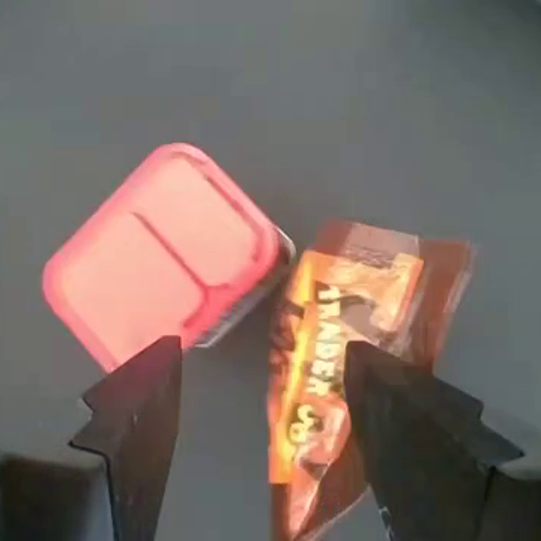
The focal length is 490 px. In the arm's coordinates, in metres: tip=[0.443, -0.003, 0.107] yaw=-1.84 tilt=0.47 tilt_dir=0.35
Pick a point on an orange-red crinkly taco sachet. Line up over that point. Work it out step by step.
Orange-red crinkly taco sachet: pixel (335, 368)
Spot straight below the gripper: (281, 345)
Gap right in the picture: about 0.014 m
Gap up in the picture: about -0.005 m
Picture right, in the arm's axes = (cos(yaw), sin(yaw)) = (cos(-1.84), sin(-1.84)) = (-0.266, -0.964)
Picture up, in the arm's axes = (-sin(yaw), cos(yaw)) = (0.964, -0.266)
Move = gap right * picture right + gap up * picture up = 0.014 * (-0.266, -0.964) + (-0.005) * (0.964, -0.266) = (-0.009, -0.012) m
Goal = tip + move = (0.443, -0.003) + (-0.009, -0.012) = (0.434, -0.015) m
Length of the move = sqrt((-0.009)^2 + (-0.012)^2) = 0.015 m
Lined up before moving (within 0.02 m)? 0.015 < 0.02, so yes
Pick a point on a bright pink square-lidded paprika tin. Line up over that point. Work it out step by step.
Bright pink square-lidded paprika tin: pixel (163, 256)
Spot straight below the gripper: (281, 345)
Gap right in the picture: about -0.036 m
Gap up in the picture: about 0.024 m
Picture right, in the arm's axes = (cos(yaw), sin(yaw)) = (cos(-1.84), sin(-1.84)) = (-0.266, -0.964)
Picture up, in the arm's axes = (-sin(yaw), cos(yaw)) = (0.964, -0.266)
Move = gap right * picture right + gap up * picture up = -0.036 * (-0.266, -0.964) + 0.024 * (0.964, -0.266) = (0.033, 0.028) m
Goal = tip + move = (0.443, -0.003) + (0.033, 0.028) = (0.476, 0.025) m
Length of the move = sqrt(0.033^2 + 0.028^2) = 0.043 m
Lined up before moving (within 0.02 m)? 0.043 >= 0.02, so no
